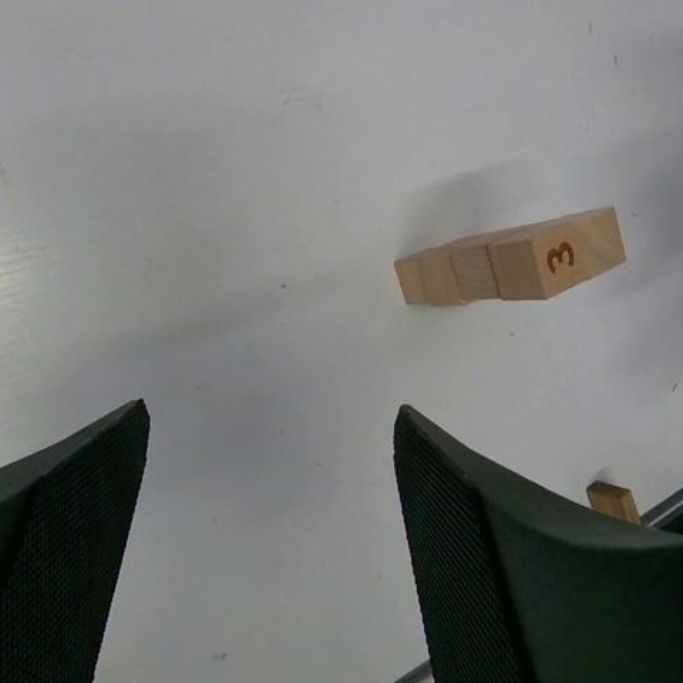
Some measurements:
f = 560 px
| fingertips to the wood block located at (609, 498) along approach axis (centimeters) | 10.2 |
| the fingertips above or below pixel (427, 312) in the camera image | below |
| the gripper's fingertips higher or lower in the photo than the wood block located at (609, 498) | higher |
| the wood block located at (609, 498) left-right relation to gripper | right |
